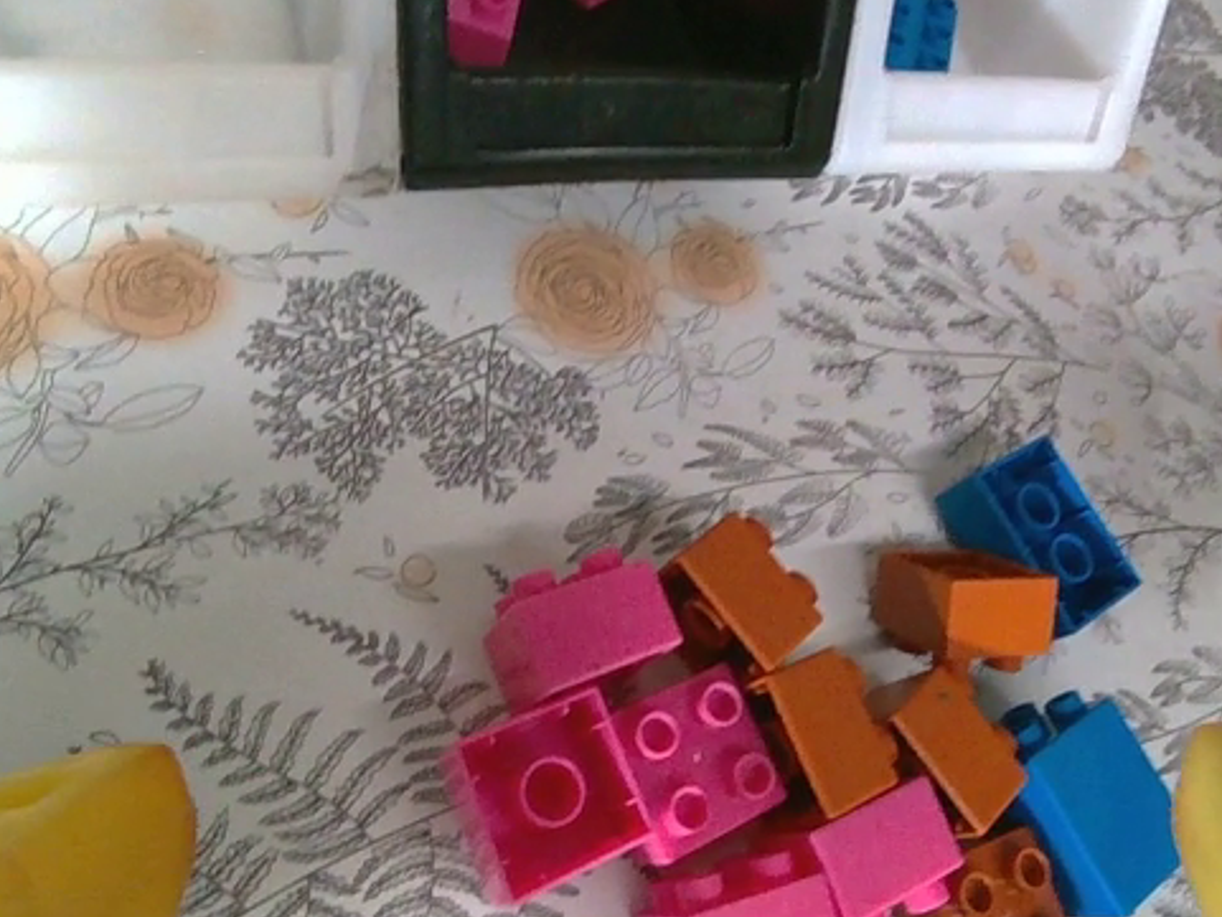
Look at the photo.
> To reach the stray blue brick at <1022, 509> starting at the magenta brick at <598, 623>, which would be the wrong way to move in the image, right or left?
(a) left
(b) right
a
> Reading the objects left to right like words in a sentence, does the magenta brick at <598, 623> come after or before the stray blue brick at <1022, 509>?
(a) after
(b) before
b
